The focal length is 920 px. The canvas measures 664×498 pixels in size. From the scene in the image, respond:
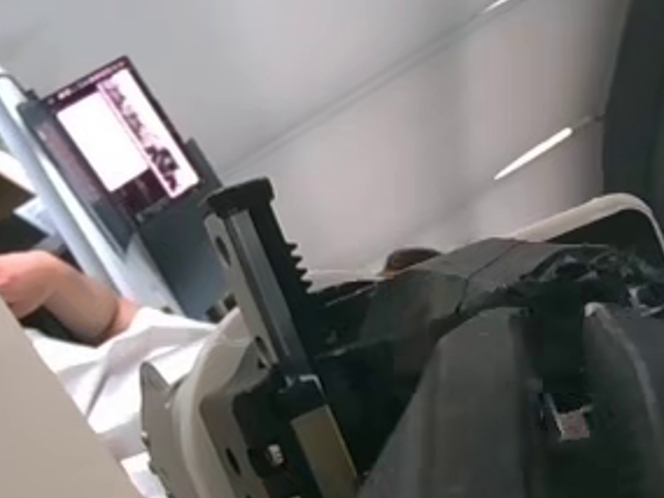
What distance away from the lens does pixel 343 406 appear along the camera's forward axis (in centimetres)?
16.0

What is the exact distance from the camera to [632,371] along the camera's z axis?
7.6 centimetres

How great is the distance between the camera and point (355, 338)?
6.28 inches

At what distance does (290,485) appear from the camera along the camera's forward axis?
0.163 meters

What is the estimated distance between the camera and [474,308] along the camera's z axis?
0.131 meters

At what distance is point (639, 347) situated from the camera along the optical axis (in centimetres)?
7.9

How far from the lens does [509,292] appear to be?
12.4 centimetres

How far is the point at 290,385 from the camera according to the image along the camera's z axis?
16.0 centimetres

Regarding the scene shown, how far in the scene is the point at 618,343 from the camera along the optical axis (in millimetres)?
81
